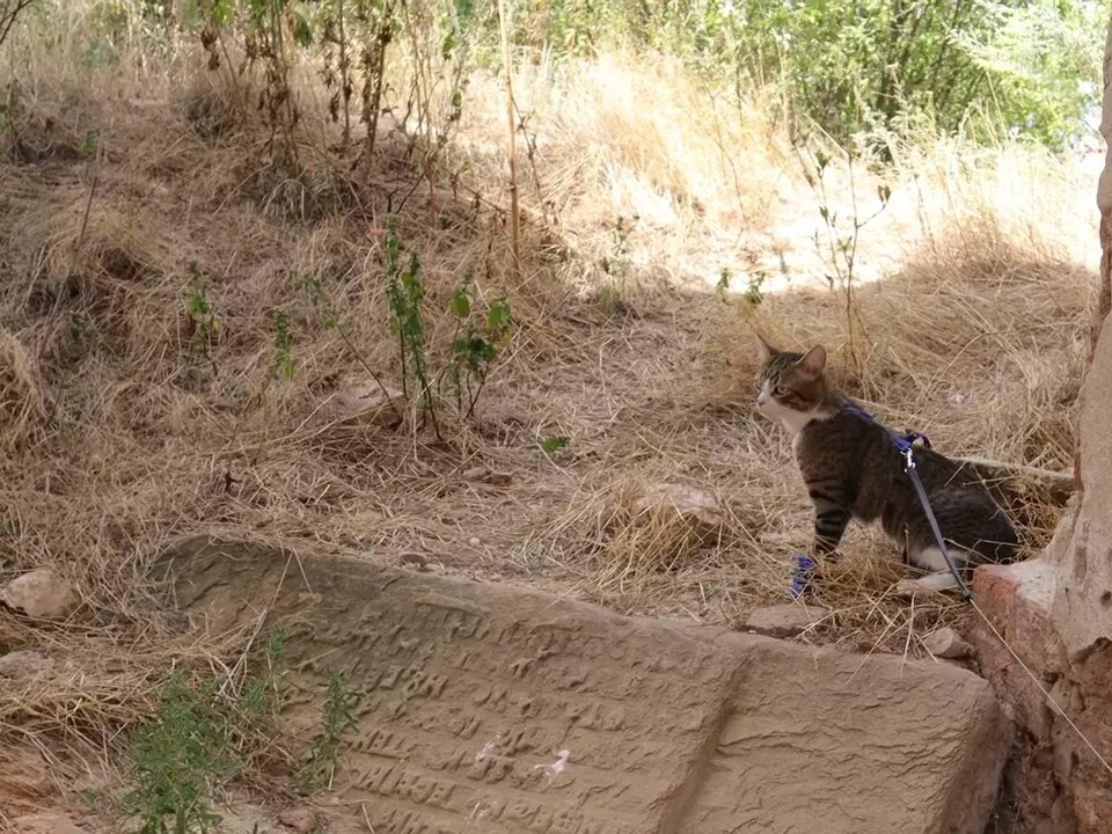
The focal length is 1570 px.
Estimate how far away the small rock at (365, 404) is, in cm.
556.6
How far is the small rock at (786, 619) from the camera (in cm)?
410.2
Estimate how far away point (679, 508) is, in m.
4.746
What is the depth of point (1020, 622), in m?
3.770
